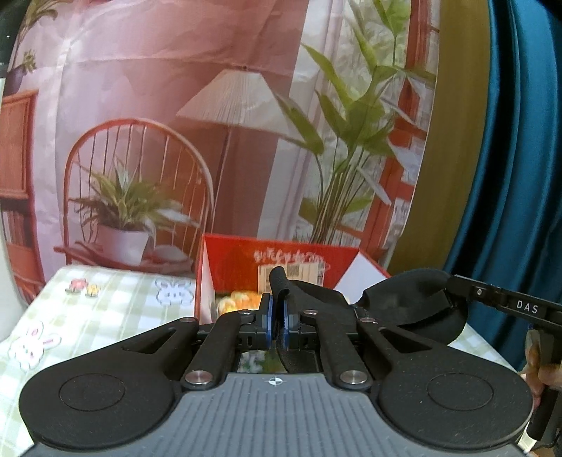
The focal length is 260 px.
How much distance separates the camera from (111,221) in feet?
1.77

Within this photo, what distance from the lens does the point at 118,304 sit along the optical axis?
38.8cm

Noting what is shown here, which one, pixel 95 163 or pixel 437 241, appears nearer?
pixel 95 163

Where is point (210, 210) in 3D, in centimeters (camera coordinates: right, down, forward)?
(-14.8, -5.1, 58.1)

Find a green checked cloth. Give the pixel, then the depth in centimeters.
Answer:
(88, 309), 34.7 centimeters

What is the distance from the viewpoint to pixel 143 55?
0.43 meters

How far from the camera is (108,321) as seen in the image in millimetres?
343

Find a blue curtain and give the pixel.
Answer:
(509,158)

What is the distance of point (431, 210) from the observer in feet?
2.29

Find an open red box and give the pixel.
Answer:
(281,260)

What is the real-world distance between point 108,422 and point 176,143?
1.825 feet

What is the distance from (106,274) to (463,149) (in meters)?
1.04

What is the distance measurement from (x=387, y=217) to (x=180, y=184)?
1.769 feet

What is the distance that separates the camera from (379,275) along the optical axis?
1.412ft

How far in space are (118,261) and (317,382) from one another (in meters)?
0.65

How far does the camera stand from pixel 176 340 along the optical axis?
0.248 ft

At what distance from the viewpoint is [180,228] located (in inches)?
22.75

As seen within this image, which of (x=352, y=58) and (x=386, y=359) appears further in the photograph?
(x=352, y=58)

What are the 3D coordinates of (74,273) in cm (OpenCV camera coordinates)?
(-43.3, 8.6, 42.7)

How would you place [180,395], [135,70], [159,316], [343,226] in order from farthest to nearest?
[343,226] > [135,70] > [159,316] > [180,395]
